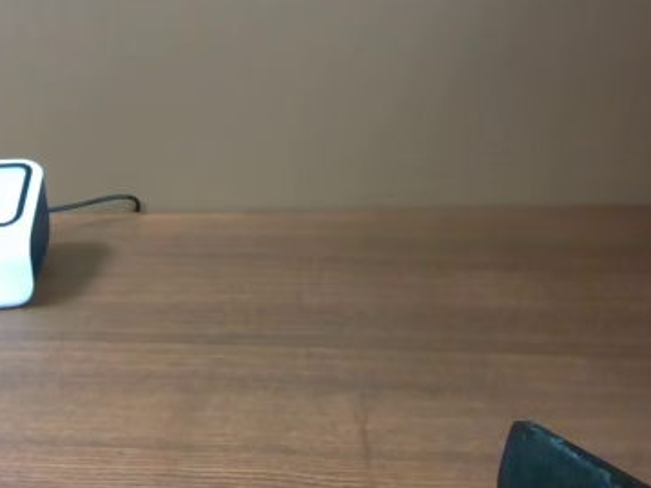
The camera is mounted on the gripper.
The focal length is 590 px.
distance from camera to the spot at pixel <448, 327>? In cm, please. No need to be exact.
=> 46 cm
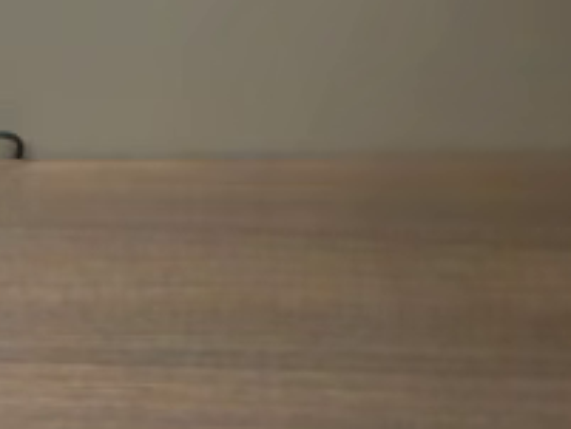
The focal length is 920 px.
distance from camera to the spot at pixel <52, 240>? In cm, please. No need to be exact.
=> 52 cm
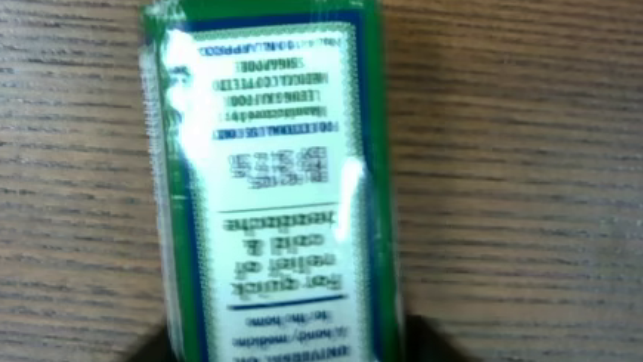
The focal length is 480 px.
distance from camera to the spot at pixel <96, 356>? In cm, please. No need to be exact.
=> 10 cm
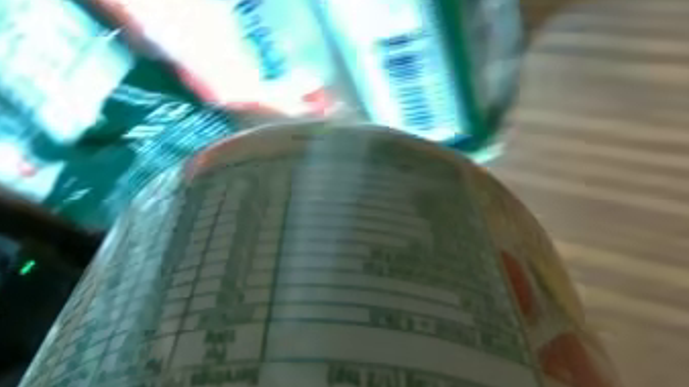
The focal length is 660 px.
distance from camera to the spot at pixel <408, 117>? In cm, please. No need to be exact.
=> 12 cm
